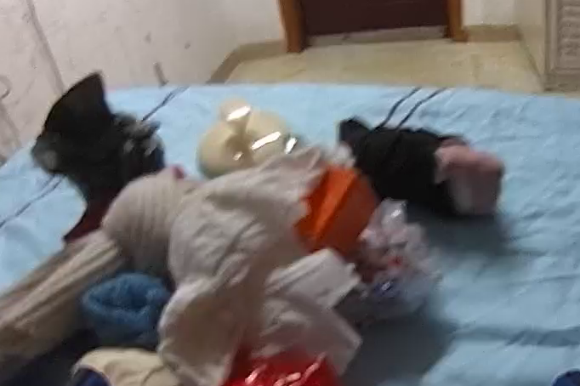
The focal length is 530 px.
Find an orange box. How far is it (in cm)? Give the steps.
Location: (341, 202)
Endpoints: (308, 198), (366, 224)
Apparent size = sqrt((366 - 308)^2 + (224 - 198)^2) = 64 px
Actual size: about 2.3 cm
Depth = focal length * actual size / apparent size = 530 * 2.3 / 64 = 19.0 cm
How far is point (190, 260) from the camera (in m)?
0.171
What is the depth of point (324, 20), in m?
2.540
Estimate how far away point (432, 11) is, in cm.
239.9
